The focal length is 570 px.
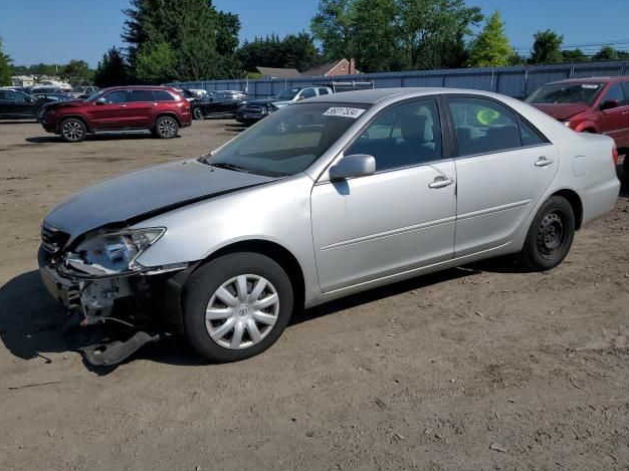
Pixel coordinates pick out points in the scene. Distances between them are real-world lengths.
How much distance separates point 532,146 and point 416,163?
128 cm

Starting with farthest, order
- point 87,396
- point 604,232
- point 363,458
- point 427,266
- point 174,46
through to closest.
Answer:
point 174,46 > point 604,232 > point 427,266 > point 87,396 > point 363,458

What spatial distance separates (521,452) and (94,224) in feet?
8.70

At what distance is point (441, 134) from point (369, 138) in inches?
26.5

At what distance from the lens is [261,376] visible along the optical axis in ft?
11.2

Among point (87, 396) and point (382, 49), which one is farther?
point (382, 49)

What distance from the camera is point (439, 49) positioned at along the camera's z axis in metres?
70.6

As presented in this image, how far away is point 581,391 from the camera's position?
321 cm

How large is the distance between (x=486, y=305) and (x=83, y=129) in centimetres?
1619

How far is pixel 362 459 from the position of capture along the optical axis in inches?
104

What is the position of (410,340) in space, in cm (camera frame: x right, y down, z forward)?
(65, 71, 385)

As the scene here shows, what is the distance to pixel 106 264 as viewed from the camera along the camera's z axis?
10.8 feet

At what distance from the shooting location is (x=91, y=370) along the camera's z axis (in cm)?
351

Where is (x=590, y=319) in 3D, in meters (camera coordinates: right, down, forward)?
(2.01, 0.61, 4.15)

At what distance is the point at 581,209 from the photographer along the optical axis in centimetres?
520

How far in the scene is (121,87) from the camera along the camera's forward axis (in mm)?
18302

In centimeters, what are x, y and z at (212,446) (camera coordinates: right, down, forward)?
(-50, 103, 276)

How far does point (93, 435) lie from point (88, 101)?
55.2 ft

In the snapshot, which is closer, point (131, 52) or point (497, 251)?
point (497, 251)

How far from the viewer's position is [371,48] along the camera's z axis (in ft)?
255

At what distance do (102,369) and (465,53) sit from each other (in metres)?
72.3

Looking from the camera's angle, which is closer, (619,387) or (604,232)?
(619,387)

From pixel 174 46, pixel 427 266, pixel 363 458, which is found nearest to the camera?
pixel 363 458
